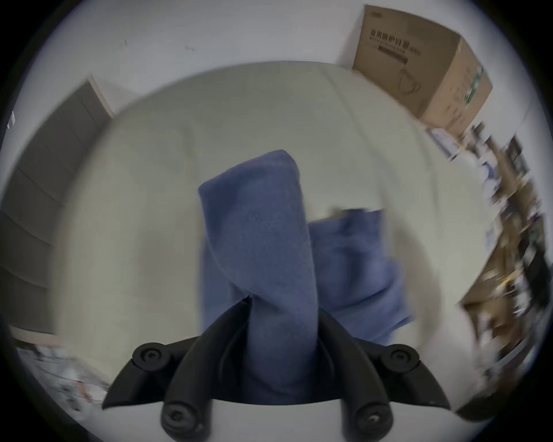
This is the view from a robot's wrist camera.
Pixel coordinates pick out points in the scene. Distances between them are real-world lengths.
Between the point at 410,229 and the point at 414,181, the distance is 13 centimetres.
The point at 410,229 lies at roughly 24 centimetres from the camera.
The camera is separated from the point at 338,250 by 19 centimetres.
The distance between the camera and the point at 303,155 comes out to 28 centimetres.
